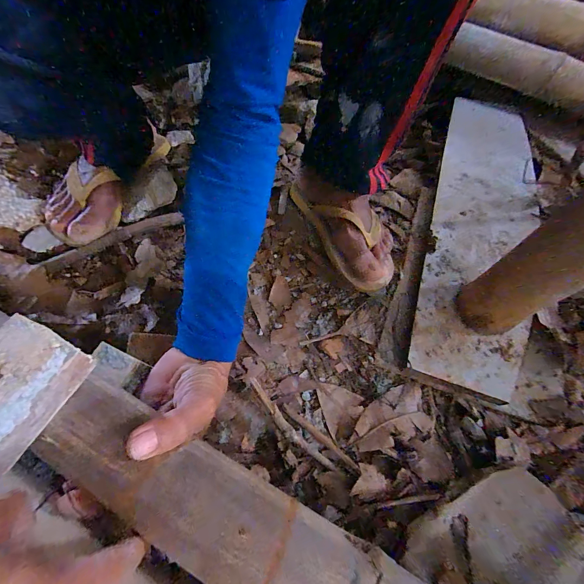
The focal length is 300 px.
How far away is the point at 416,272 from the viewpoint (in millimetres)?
433

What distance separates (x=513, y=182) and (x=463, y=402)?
0.398m

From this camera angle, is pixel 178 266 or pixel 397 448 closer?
pixel 397 448

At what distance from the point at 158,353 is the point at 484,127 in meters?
0.696

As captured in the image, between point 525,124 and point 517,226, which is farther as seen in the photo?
point 525,124

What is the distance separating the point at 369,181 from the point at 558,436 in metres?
0.365

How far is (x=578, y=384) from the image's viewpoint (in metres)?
0.368

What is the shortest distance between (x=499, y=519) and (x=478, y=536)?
29 mm

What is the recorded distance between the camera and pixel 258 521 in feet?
0.614

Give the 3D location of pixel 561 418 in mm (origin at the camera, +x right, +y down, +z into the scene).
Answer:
(307, 144, 345)

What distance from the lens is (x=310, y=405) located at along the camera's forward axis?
350 millimetres

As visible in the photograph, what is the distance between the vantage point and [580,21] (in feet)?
1.721

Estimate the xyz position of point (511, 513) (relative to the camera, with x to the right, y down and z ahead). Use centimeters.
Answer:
(21.3, 21.5, 29.4)

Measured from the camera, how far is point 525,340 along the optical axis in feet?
1.250

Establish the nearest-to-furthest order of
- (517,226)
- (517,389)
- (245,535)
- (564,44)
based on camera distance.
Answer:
(245,535)
(517,389)
(517,226)
(564,44)

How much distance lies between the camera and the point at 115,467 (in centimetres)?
19.6

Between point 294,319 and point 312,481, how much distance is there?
0.603 feet

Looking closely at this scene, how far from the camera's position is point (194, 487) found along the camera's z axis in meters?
0.193

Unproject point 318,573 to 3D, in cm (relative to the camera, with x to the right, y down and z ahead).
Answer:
(1.5, 16.2, 17.4)

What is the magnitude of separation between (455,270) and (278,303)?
0.834 feet

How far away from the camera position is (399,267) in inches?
17.57

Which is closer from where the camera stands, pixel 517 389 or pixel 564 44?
pixel 517 389

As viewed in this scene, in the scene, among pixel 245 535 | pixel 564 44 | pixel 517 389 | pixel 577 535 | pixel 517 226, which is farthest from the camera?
pixel 564 44
